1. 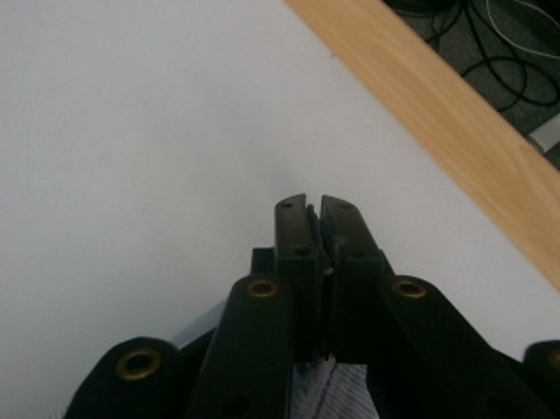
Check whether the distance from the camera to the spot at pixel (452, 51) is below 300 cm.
Yes.
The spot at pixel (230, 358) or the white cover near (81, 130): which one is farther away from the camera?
The white cover near (81, 130).
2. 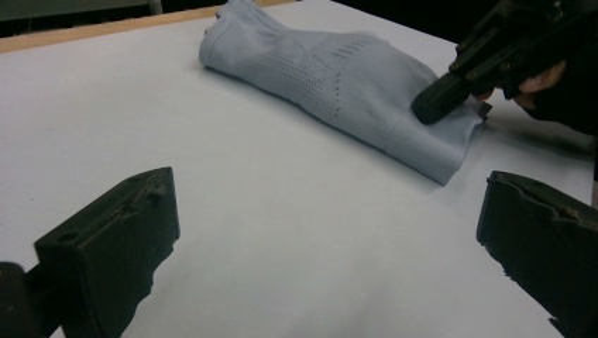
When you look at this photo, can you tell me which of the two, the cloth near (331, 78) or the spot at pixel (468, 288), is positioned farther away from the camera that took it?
The cloth near (331, 78).
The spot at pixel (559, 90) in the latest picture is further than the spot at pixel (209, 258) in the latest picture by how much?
8.5 cm.
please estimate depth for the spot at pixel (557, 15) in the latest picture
21.2 cm.
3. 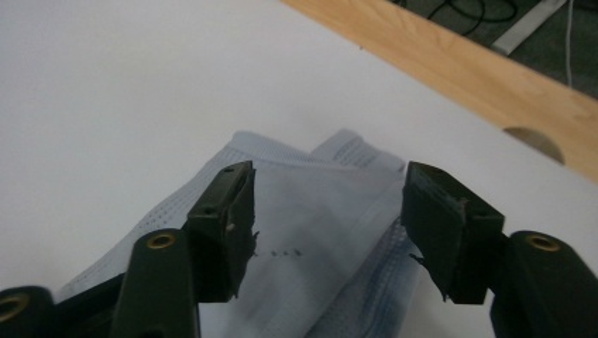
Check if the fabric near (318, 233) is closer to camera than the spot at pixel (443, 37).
Yes.
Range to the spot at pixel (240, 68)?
26.3 cm.
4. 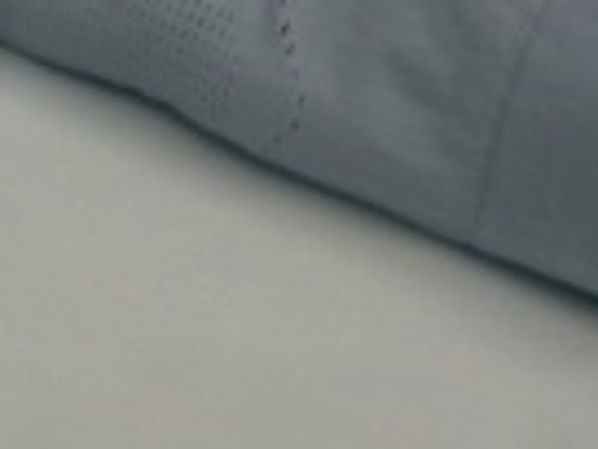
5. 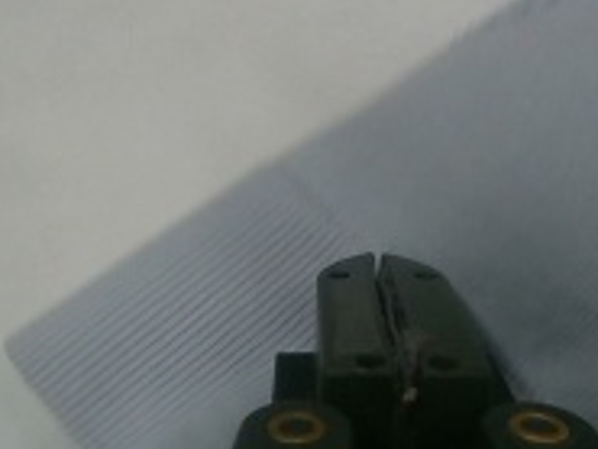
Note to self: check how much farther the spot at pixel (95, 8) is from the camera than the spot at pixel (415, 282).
9.8 cm.
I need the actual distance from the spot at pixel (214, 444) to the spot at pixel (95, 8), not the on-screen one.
13.5 cm.
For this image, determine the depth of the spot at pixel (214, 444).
10.9 cm.
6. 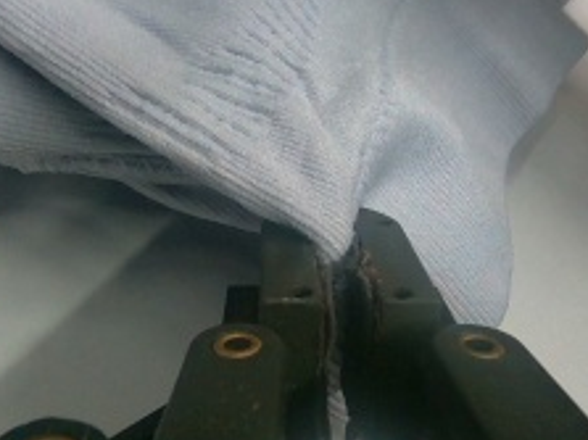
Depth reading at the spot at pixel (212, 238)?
15.1 cm.
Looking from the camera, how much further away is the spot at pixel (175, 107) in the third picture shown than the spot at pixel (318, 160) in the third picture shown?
4.5 cm.
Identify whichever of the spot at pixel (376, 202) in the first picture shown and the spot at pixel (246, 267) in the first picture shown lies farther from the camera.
The spot at pixel (376, 202) in the first picture shown.
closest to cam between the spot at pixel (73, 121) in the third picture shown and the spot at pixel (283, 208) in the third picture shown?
The spot at pixel (283, 208) in the third picture shown.
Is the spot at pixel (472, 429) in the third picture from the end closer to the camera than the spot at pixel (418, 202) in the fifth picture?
No.
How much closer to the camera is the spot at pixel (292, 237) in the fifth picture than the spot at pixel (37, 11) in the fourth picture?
13.7 cm.
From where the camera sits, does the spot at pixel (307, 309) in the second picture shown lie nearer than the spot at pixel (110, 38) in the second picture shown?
Yes.
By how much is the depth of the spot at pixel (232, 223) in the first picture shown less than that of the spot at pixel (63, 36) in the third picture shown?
11.4 cm.
